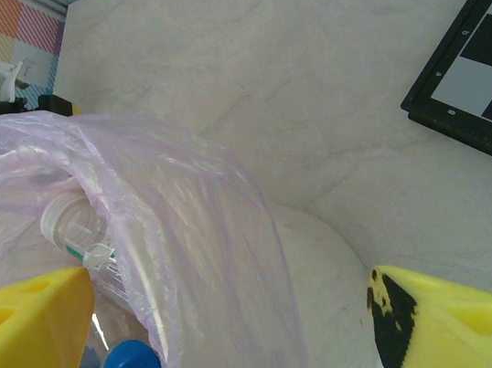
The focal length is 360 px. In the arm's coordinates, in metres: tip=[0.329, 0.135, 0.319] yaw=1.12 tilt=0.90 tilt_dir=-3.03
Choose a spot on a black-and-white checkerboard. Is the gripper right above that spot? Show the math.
Black-and-white checkerboard: at (476, 92)
Spot straight below the gripper: (408, 255)
Gap right in the image ≈ 0.075 m
Gap up in the image ≈ 0.130 m
Image right, in the arm's axes = (cos(yaw), sin(yaw)) = (cos(1.12), sin(1.12)) = (0.436, 0.900)
Image up, in the arm's axes = (-sin(yaw), cos(yaw)) = (-0.900, 0.436)
Move = gap right × image right + gap up × image up = 0.075 × (0.436, 0.900) + 0.130 × (-0.900, 0.436) = (-0.084, 0.124) m
Goal = tip + move = (0.329, 0.135) + (-0.084, 0.124) = (0.245, 0.259) m
Distance to move = √((-0.084)² + 0.124²) = 0.150 m
Lined up (within 0.02 m)? 0.150 ≥ 0.02, so no
